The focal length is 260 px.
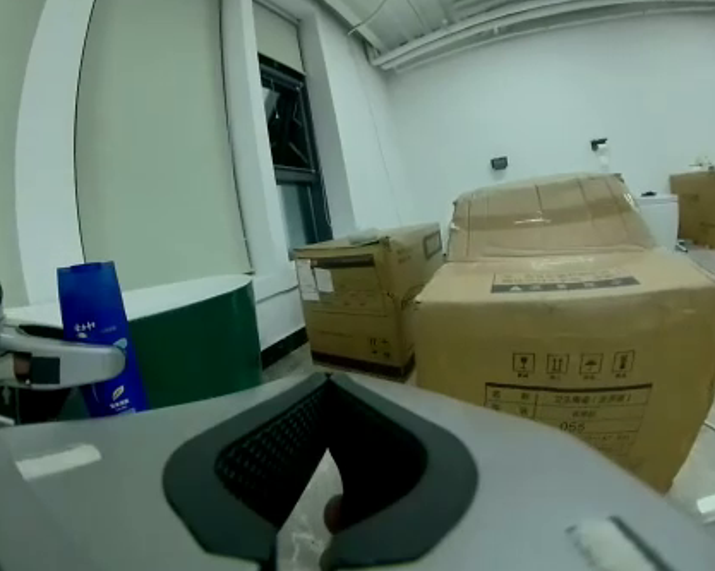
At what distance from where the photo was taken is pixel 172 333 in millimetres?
330

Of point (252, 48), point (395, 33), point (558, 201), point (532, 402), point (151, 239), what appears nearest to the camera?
point (532, 402)

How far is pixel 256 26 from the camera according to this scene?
47.99 inches

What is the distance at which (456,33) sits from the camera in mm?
1864

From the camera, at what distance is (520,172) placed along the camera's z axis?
7.654 feet

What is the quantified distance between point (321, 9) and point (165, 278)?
2.578 m

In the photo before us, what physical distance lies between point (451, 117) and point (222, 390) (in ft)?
10.365

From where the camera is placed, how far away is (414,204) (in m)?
2.915

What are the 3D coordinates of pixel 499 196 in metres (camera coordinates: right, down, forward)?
(0.435, -0.258, 0.711)

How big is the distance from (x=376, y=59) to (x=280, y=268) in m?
2.689

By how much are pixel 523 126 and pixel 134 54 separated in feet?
10.538

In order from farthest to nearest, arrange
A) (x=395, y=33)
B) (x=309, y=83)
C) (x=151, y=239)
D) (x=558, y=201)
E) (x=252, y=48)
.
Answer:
1. (x=395, y=33)
2. (x=309, y=83)
3. (x=252, y=48)
4. (x=151, y=239)
5. (x=558, y=201)

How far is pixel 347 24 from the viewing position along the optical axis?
1.913 m

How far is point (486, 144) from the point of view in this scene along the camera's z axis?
7.877ft

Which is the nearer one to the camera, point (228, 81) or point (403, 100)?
point (228, 81)

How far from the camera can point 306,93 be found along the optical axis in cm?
172.5

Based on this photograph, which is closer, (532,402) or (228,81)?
(532,402)

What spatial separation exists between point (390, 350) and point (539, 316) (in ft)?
2.080

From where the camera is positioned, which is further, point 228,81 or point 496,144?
point 496,144

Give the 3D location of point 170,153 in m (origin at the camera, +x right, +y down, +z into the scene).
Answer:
(-0.834, -0.576, 0.895)

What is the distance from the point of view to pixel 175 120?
0.889 metres

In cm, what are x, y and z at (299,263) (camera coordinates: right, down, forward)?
(-23.6, -8.8, 103.0)

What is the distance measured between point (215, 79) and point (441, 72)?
8.360 feet
